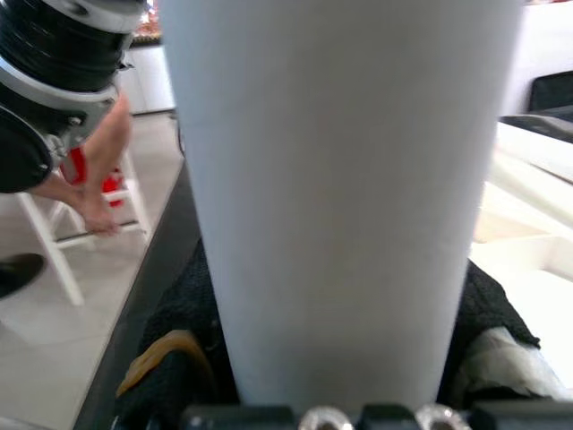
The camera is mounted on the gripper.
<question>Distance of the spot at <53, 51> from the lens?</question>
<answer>I'd say 0.178 meters.</answer>
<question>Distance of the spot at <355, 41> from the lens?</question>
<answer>I'd say 0.040 meters.</answer>
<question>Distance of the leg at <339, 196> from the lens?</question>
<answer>I'd say 0.048 meters.</answer>
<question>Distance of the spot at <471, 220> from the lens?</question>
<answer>I'd say 0.057 meters.</answer>
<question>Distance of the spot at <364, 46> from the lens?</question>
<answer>I'd say 0.041 meters.</answer>
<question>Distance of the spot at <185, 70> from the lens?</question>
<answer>I'd say 0.049 meters.</answer>
